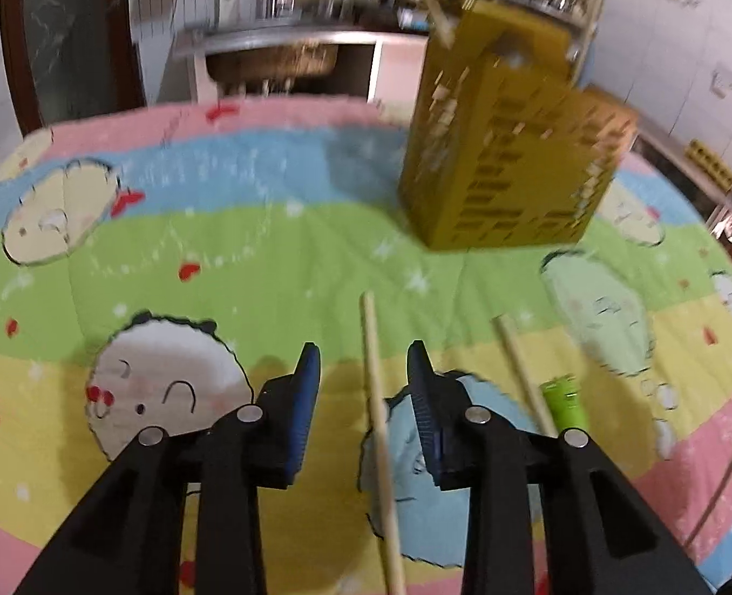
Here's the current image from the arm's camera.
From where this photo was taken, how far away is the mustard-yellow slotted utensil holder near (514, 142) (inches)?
6.3
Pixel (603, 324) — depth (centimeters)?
19.5
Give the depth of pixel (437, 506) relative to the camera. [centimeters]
12.5
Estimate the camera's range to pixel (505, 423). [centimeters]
7.6
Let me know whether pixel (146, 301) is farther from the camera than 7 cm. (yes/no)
Yes
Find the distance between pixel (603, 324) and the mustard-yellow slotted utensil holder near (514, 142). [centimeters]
14.2
